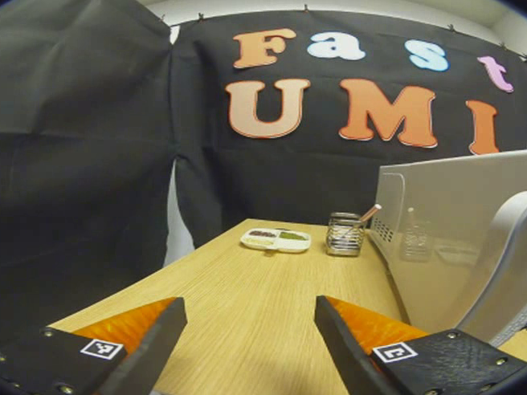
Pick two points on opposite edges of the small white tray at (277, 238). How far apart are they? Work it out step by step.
Actual span: about 16.6 cm
Edge pixels: (241, 237), (311, 243)
Apparent span = sqrt((311 - 241)^2 + (243 - 237)^2) = 70 px
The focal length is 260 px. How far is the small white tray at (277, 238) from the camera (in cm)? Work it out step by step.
Depth = focal length * actual span / apparent span = 260 * 16.6 / 70 = 61.7 cm
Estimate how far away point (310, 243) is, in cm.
57.9
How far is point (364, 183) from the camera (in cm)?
88.2
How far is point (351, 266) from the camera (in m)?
0.471
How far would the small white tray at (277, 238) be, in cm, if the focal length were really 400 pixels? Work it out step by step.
Depth = focal length * actual span / apparent span = 400 * 16.6 / 70 = 94.9 cm
